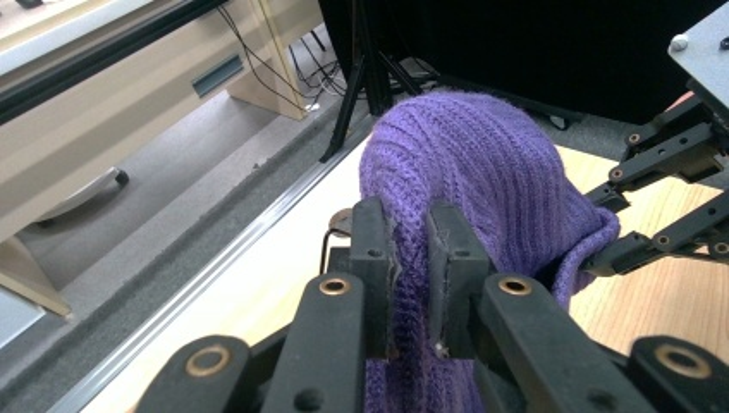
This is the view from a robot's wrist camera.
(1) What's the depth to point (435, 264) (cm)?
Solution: Approximately 8.5 centimetres
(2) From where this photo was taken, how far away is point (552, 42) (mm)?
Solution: Approximately 1180 millimetres
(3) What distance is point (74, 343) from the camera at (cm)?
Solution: Approximately 114.4 centimetres
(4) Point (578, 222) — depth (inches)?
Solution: Approximately 7.7 inches
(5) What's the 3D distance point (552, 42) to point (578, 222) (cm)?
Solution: Approximately 121.9 centimetres
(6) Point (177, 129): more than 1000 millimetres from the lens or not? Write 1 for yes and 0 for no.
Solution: 1
